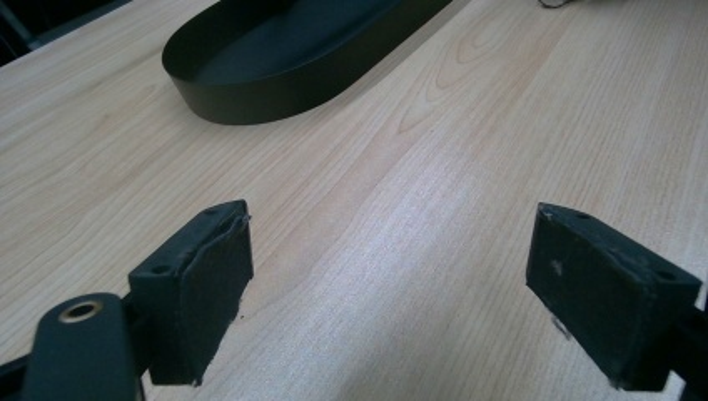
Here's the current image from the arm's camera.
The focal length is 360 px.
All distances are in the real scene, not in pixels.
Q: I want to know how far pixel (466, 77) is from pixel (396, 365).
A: Around 175 millimetres.
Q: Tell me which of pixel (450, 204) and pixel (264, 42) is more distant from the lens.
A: Pixel (264, 42).
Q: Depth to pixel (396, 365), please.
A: Around 127 millimetres.
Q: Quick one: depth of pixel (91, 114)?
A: Around 286 millimetres.
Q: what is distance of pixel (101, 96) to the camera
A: Around 304 millimetres.
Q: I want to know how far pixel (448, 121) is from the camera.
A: Around 202 millimetres.
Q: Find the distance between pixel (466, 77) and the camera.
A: Around 225 millimetres.
